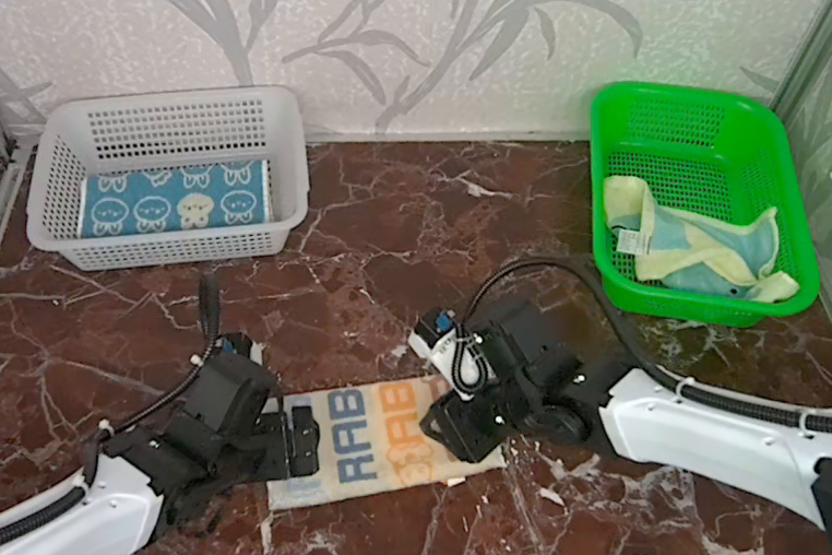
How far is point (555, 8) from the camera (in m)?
1.119
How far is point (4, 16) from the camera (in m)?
1.105
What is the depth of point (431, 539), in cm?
86.3
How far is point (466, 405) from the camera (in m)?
0.799
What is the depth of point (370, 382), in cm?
97.3
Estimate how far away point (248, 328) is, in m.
1.033
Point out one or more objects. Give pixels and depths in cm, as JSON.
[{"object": "blue bunny pattern towel", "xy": [197, 196], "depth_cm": 114.6}, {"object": "white plastic perforated basket", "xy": [218, 174], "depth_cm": 117.1}]
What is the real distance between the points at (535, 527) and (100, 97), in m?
0.849
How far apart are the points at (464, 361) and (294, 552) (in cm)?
28.0
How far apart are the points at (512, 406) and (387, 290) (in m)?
0.355
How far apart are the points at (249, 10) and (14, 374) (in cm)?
56.3
